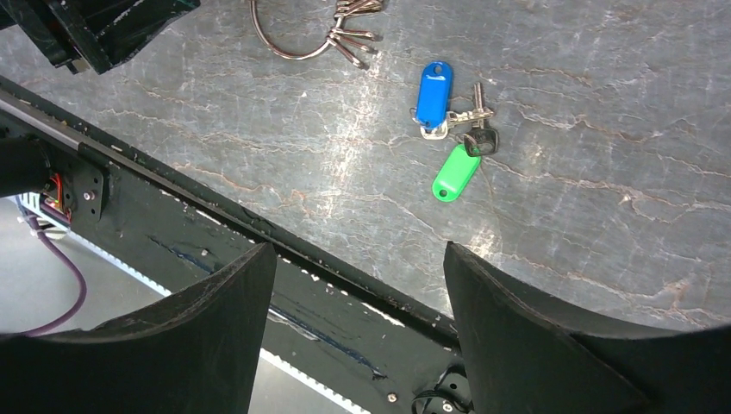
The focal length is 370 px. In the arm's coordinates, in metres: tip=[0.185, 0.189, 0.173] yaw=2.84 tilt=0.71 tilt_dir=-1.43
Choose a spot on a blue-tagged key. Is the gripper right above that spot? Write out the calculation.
Blue-tagged key: pixel (434, 88)
Going straight down, the gripper lands at: (429, 182)
Offset right in the picture ≈ 0.002 m
Offset up in the picture ≈ 0.071 m
Picture right, in the arm's axes = (cos(yaw), sin(yaw)) = (cos(2.84), sin(2.84)) = (-0.955, 0.297)
Picture up, in the arm's axes = (-sin(yaw), cos(yaw)) = (-0.297, -0.955)
Move = offset right × picture right + offset up × picture up = 0.002 × (-0.955, 0.297) + 0.071 × (-0.297, -0.955) = (-0.023, -0.067) m
Target = tip + move = (0.185, 0.189) + (-0.023, -0.067) = (0.162, 0.122) m
Length of the move = √((-0.023)² + (-0.067)²) = 0.071 m
Lined up (within 0.02 m)? 0.071 ≥ 0.02, so no
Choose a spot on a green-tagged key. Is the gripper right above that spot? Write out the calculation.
Green-tagged key: pixel (460, 166)
Going straight down, the gripper lands at: (429, 182)
Offset right in the picture ≈ 0.024 m
Offset up in the picture ≈ 0.015 m
Picture right, in the arm's axes = (cos(yaw), sin(yaw)) = (cos(2.84), sin(2.84)) = (-0.955, 0.297)
Picture up, in the arm's axes = (-sin(yaw), cos(yaw)) = (-0.297, -0.955)
Move = offset right × picture right + offset up × picture up = 0.024 × (-0.955, 0.297) + 0.015 × (-0.297, -0.955) = (-0.027, -0.007) m
Target = tip + move = (0.185, 0.189) + (-0.027, -0.007) = (0.158, 0.182) m
Length of the move = √((-0.027)² + (-0.007)²) = 0.028 m
Lined up (within 0.02 m)? 0.028 ≥ 0.02, so no
